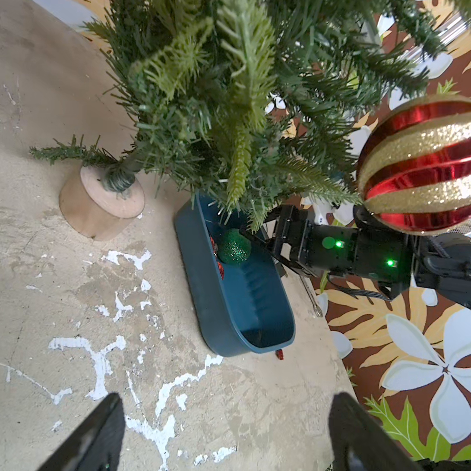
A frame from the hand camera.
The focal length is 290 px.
Prompt: If the red-and-gold ball seen at (433, 164) and the green glitter ball seen at (235, 244) swapped places, would the red-and-gold ball seen at (433, 164) end up farther from the camera than it is now?
Response: yes

Prompt: First claim: the green glitter ball seen at (235, 244) is nearer the camera than the red-and-gold ball seen at (433, 164). Second claim: the red-and-gold ball seen at (433, 164) is nearer the camera than the green glitter ball seen at (235, 244). Which is true, the second claim or the first claim?
Response: the second claim

Prompt: If the green glitter ball seen at (235, 244) is towed to the left on screen, is it being pulled toward the red-and-gold ball seen at (433, 164)?
Response: no

Prompt: Would moving the gripper leftward in the image take it from the green glitter ball seen at (235, 244) toward the red-and-gold ball seen at (433, 164)?
Response: no

Prompt: After turning the picture upside down, would the green glitter ball seen at (235, 244) end up nearer the top edge than the red-and-gold ball seen at (433, 164)?
Response: yes

